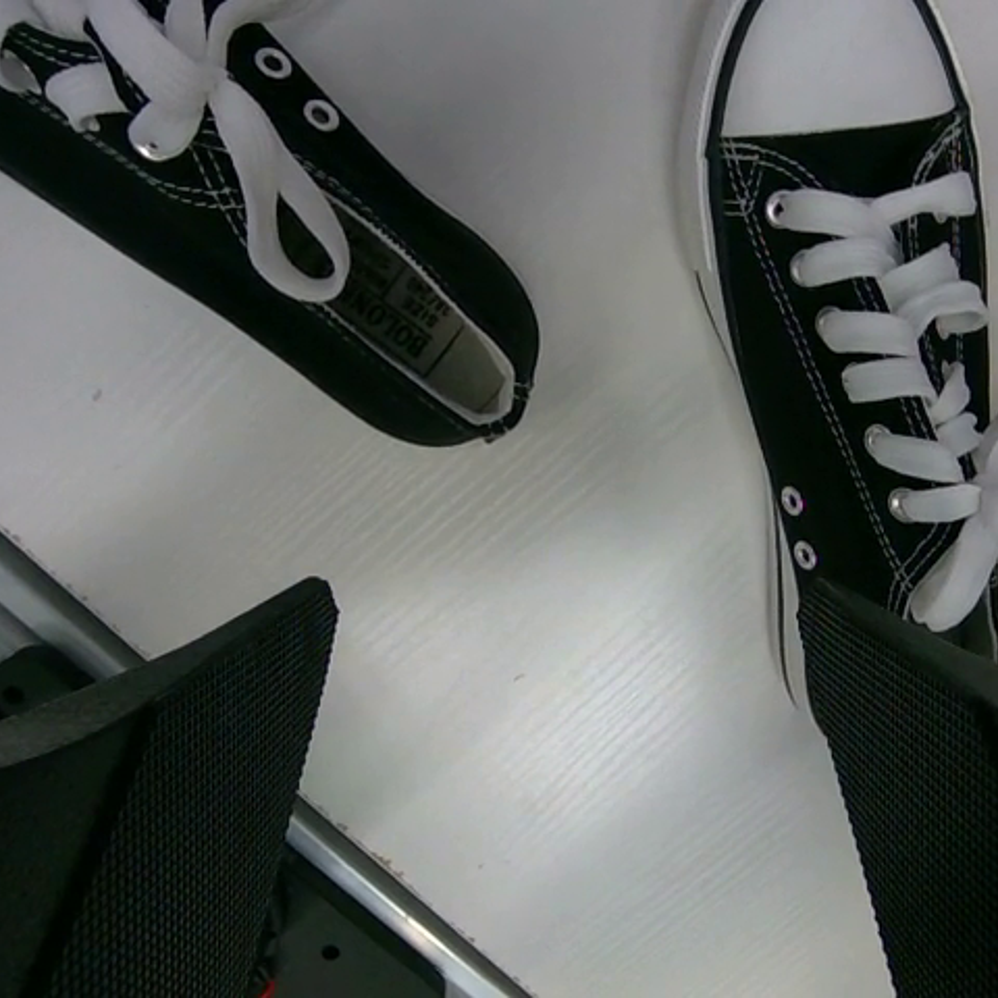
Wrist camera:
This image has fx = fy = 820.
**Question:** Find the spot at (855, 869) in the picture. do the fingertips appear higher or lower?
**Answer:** higher

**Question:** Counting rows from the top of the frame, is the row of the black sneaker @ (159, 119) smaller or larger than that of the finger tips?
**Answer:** smaller

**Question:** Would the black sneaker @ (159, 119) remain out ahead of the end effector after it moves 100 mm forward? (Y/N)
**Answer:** N

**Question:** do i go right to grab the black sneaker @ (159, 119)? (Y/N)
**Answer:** N

